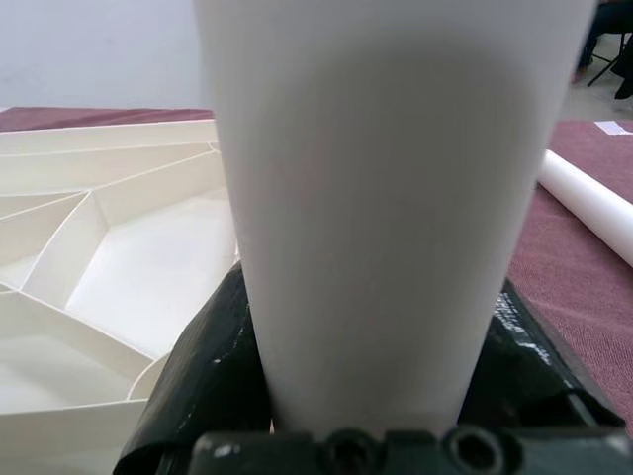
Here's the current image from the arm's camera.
Tell me the distance from the viewpoint to point (443, 99).
(A) 2.3 centimetres
(B) 10.6 centimetres
(C) 4.9 centimetres
(C) 4.9 centimetres
How distant is point (514, 299) from point (443, 99)?
(A) 7.1 centimetres
(B) 22.9 centimetres
(C) 4.0 centimetres
(D) 12.7 centimetres
(C) 4.0 centimetres
what is distance of point (472, 361) to the camera
(A) 6.1 centimetres
(B) 12.2 centimetres
(A) 6.1 centimetres
distance from camera to point (514, 299)?
(A) 6.9 centimetres
(B) 4.0 centimetres
(A) 6.9 centimetres
Find the depth of point (472, 363).
(A) 3.1 centimetres
(B) 6.2 centimetres
(C) 0.8 centimetres
(D) 1.6 centimetres
(B) 6.2 centimetres
